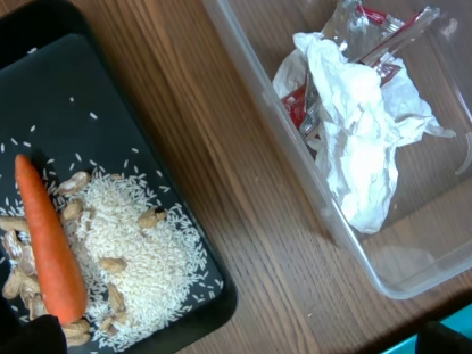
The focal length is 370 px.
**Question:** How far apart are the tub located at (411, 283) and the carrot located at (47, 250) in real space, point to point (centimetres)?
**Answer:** The distance is about 25.9 centimetres.

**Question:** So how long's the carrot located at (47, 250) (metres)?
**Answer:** It comes to about 0.133 metres.

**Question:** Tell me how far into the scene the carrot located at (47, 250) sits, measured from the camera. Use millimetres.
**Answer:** The carrot located at (47, 250) sits about 278 millimetres away.

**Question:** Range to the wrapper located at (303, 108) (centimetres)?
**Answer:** Depth: 27.9 centimetres.

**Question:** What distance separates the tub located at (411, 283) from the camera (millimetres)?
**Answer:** Maybe 232 millimetres.

